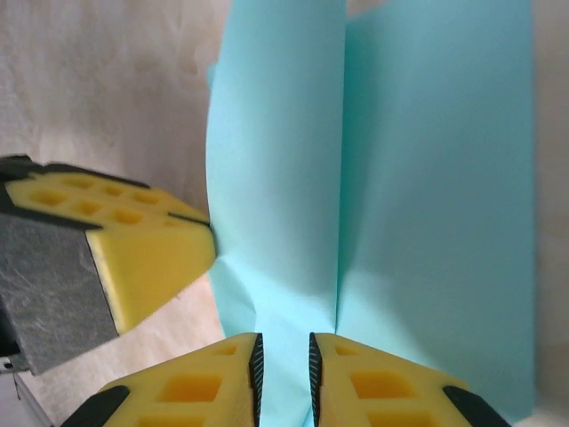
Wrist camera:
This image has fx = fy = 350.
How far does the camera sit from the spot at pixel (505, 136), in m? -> Maybe 0.076 metres.
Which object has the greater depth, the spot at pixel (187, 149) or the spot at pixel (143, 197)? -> the spot at pixel (187, 149)
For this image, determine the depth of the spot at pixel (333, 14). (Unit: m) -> Roughly 0.090 metres from the viewpoint.
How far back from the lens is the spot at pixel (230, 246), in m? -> Estimated at 0.125 metres.
